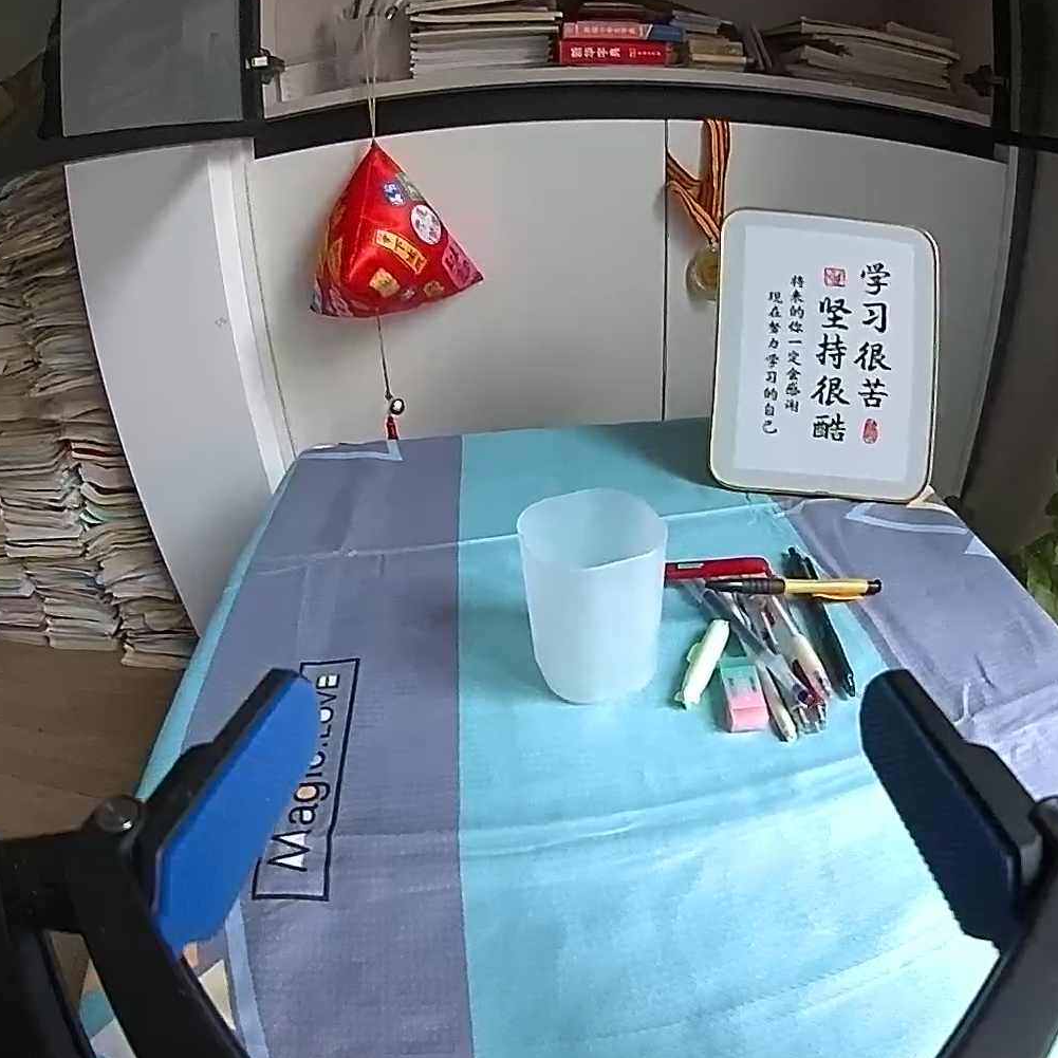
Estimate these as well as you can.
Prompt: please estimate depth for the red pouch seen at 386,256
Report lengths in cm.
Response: Maybe 59.8 centimetres.

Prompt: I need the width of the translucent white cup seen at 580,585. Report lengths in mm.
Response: Just about 67 millimetres.

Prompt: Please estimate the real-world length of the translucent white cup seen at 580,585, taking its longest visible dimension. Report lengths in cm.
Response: around 11.4 centimetres

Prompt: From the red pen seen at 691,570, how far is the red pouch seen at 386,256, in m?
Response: It comes to 0.436 metres.

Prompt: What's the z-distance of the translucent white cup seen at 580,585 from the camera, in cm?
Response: About 29.9 centimetres from the camera.

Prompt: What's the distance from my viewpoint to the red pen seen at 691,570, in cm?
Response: 41.9 centimetres or so.

